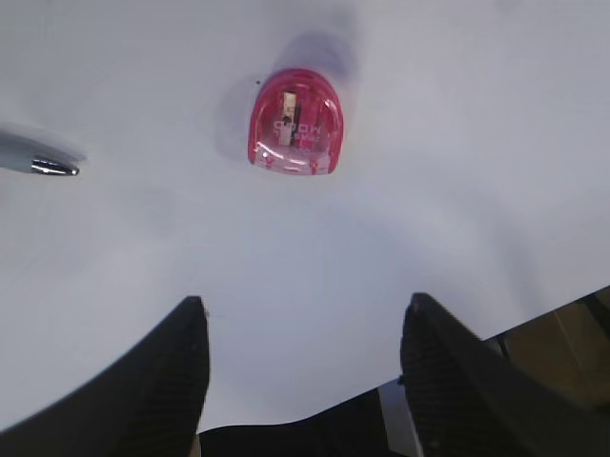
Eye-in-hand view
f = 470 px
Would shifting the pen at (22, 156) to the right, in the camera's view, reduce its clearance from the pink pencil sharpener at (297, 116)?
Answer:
Yes.
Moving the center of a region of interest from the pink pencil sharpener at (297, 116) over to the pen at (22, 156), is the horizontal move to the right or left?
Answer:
Left.
